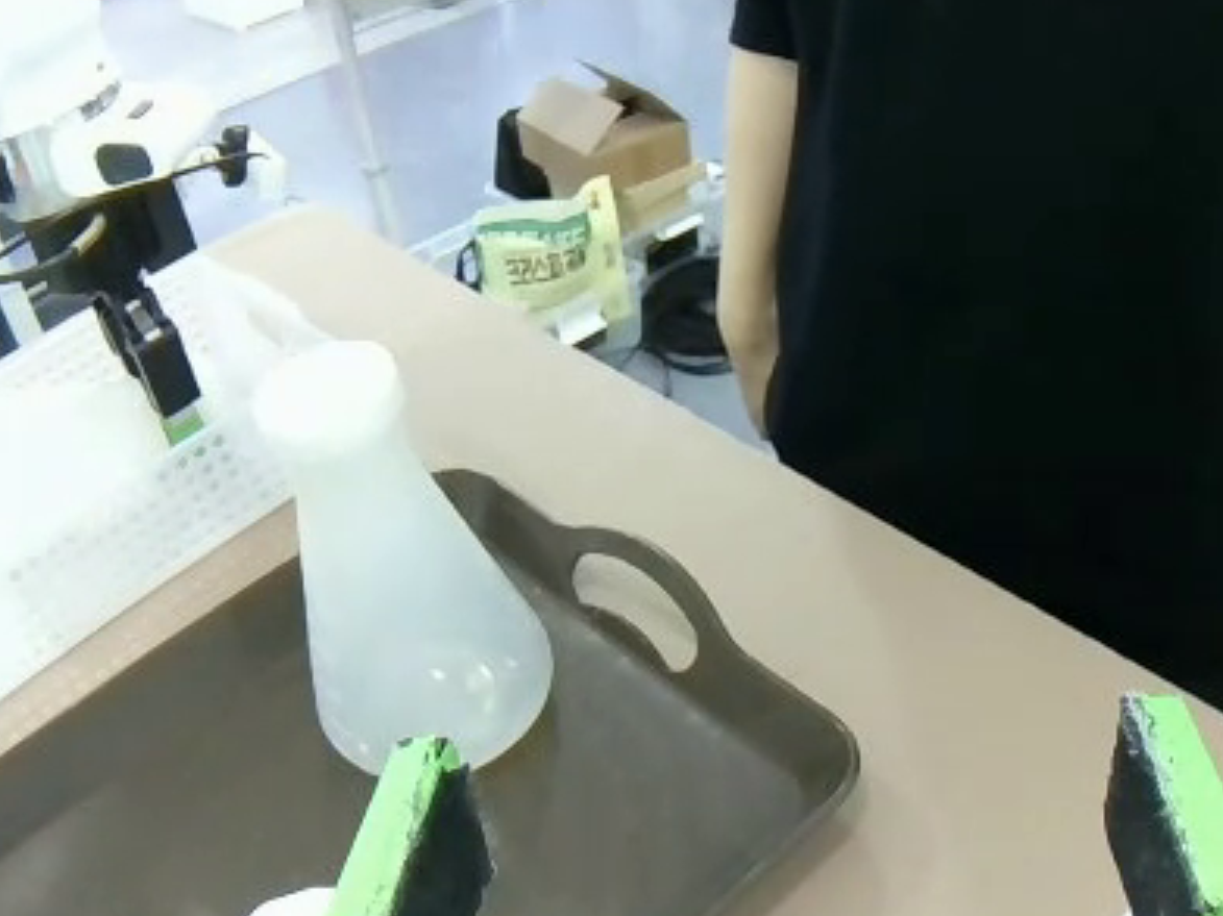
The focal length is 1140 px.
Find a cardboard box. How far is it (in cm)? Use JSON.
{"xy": [617, 129], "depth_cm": 223.8}
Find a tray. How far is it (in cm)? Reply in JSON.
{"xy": [186, 798], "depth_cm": 43.9}
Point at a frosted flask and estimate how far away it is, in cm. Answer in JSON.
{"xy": [430, 642], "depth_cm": 41.3}
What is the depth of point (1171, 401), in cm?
45.5
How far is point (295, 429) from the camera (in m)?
0.35
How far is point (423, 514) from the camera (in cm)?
39.5
